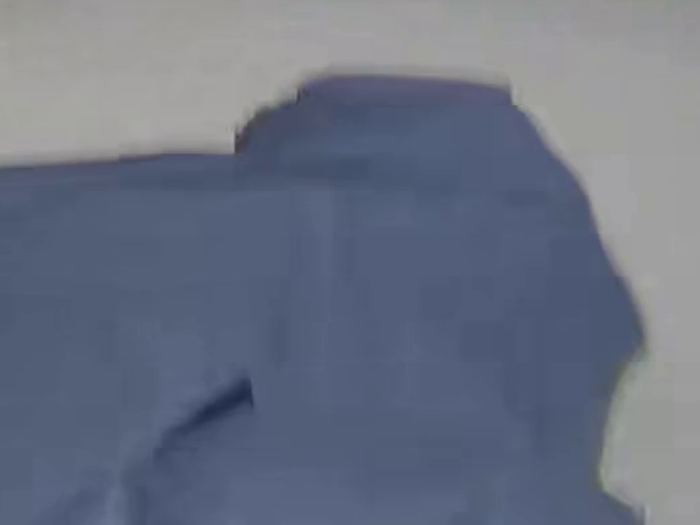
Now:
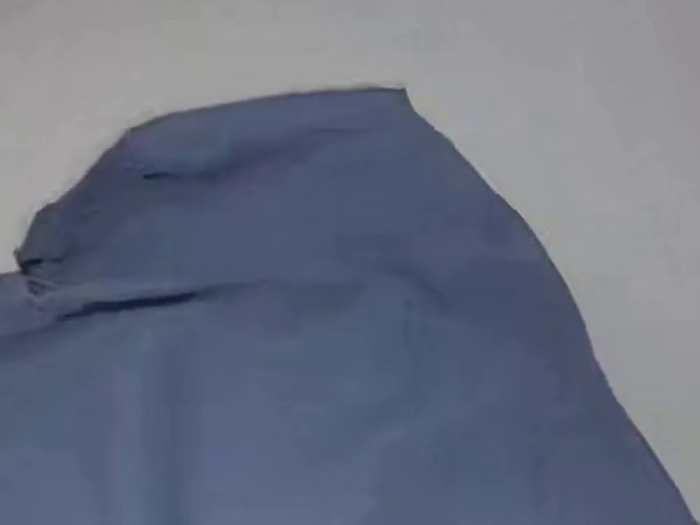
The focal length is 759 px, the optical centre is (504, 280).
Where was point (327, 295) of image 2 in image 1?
[452, 195]
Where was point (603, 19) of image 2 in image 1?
[656, 74]
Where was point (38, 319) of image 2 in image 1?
[245, 182]
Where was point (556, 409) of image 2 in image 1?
[583, 265]
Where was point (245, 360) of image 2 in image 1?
[397, 218]
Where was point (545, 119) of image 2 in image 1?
[603, 128]
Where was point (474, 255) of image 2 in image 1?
[546, 190]
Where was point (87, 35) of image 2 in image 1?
[254, 14]
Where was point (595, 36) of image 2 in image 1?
[647, 84]
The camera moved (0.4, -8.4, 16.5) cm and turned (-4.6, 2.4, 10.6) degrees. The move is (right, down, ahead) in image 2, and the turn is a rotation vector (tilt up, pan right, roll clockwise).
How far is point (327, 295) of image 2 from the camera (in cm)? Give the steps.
Same point in image 1: (452, 195)
Lens distortion: small
Corrected for the turn = (452, 195) rotated by (4.6, -2.4, -10.6) degrees = (399, 147)
Shift in y = 147 − 295 = -148 px
Pixels from centre = 147 − 280 = -133 px
Depth = (focal length × move down − pixels from centre × move ahead) ÷ shift = (759 × (-8.4) − (-133) × 16.5) ÷ (-148) = (-6375.6 − (-2194.5)) ÷ (-148) = -4181.1 ÷ (-148) = 28.3 cm
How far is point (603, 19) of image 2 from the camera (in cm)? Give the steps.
Same point in image 1: (656, 74)
Lens distortion: too large to triangulate
Depth ≈ 45.0 cm
